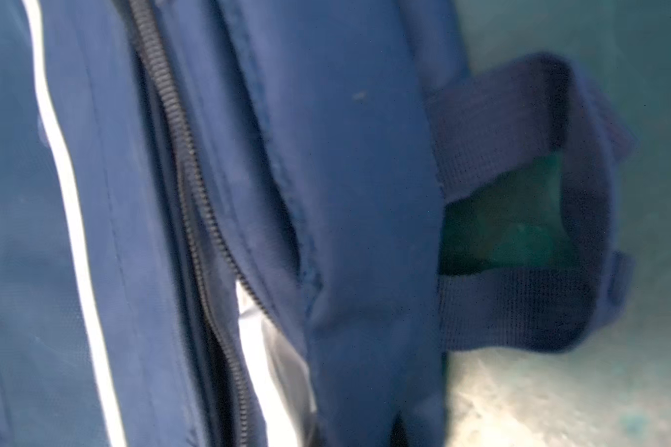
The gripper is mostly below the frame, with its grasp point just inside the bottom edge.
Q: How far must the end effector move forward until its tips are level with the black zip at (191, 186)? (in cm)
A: Around 1.8 cm to go.
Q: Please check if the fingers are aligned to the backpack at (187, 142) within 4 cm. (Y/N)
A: N.
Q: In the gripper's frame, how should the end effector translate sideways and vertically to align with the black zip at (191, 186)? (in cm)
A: Move 3.9 cm to the left and 6.1 cm up.
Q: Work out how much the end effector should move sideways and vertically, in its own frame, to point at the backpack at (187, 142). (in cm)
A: The sideways and vertical offset from the gripper's axis to the backpack at (187, 142) is 3.8 cm to the left and 7.1 cm up.
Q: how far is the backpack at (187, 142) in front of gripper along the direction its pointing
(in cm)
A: About 1.8 cm.
